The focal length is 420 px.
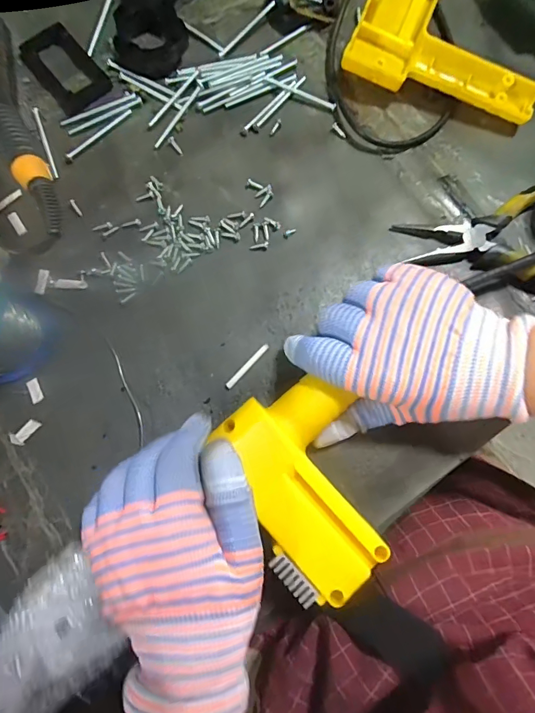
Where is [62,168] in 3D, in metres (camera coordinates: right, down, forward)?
(-0.160, -0.146, 0.325)

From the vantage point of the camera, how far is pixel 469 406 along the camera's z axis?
237 mm

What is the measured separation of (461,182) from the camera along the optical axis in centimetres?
32.6

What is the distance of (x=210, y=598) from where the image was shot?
20.0cm

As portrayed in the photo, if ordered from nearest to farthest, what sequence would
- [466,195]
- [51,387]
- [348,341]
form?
[348,341]
[51,387]
[466,195]

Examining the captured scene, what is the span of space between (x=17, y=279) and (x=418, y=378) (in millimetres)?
276

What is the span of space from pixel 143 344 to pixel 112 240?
83 millimetres

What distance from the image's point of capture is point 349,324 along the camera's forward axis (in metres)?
0.24

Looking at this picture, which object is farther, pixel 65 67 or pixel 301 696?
pixel 65 67

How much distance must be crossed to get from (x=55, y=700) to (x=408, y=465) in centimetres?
25.1

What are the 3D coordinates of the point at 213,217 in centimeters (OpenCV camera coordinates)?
(-4.1, -10.5, 31.5)

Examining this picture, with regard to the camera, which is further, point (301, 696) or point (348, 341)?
point (301, 696)

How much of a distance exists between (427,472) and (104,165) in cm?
33.0

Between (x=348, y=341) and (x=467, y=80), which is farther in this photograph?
(x=467, y=80)

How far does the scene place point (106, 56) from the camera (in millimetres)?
341

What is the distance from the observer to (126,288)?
30.3cm

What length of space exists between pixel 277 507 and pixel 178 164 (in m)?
0.26

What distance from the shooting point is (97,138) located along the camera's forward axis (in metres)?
0.33

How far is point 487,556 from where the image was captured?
30.1 centimetres

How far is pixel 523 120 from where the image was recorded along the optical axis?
1.066ft

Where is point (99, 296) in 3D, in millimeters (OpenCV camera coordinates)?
(-121, -43, 301)

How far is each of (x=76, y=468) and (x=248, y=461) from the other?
13.0 centimetres

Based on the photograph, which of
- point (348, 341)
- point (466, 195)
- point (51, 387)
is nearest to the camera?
point (348, 341)
